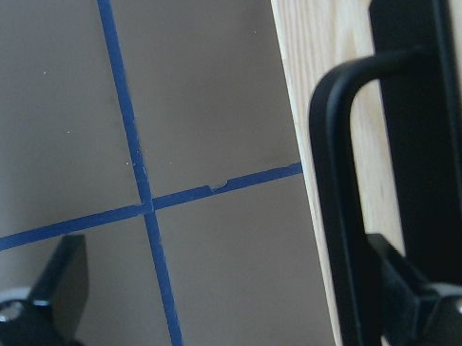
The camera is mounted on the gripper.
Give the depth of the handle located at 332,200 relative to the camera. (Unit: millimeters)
Close to 131 mm.

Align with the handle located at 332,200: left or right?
Easy: right.

